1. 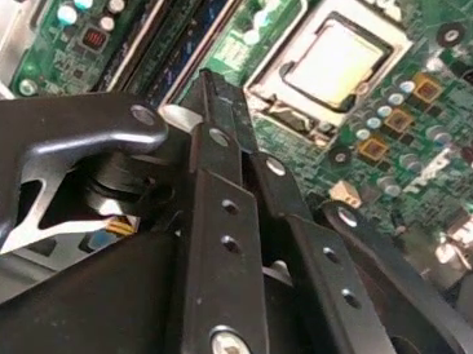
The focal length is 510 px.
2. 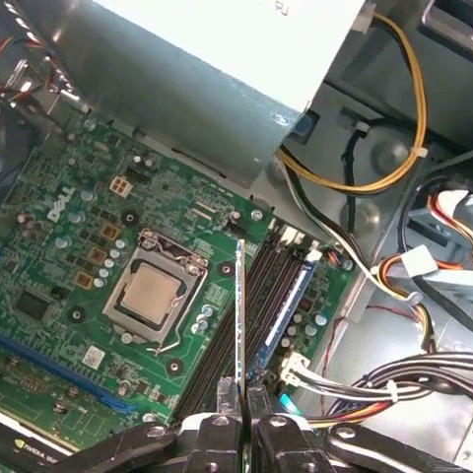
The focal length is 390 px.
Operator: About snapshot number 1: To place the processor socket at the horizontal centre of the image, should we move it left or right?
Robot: Left.
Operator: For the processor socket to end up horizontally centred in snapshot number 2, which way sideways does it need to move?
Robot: Right.
